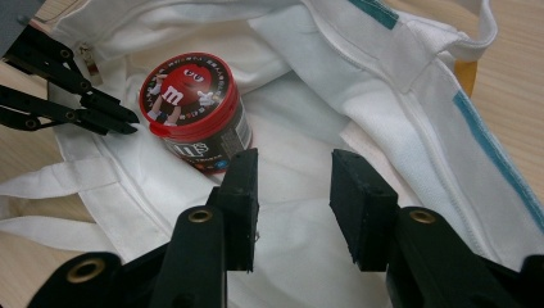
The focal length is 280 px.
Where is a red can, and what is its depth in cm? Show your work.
Pixel: (191, 107)
Edges: (155, 134), (239, 95)
Size in the image = √((239 − 155)² + (134 − 95)²) = 93 px
Actual size ≈ 5.9 cm
Depth = focal length × actual size / size in the image = 280 × 5.9 / 93 = 17.8 cm
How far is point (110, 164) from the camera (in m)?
0.21
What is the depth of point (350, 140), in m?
0.17
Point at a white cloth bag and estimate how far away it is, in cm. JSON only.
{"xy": [340, 63], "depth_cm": 18.0}
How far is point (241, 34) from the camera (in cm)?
26.6
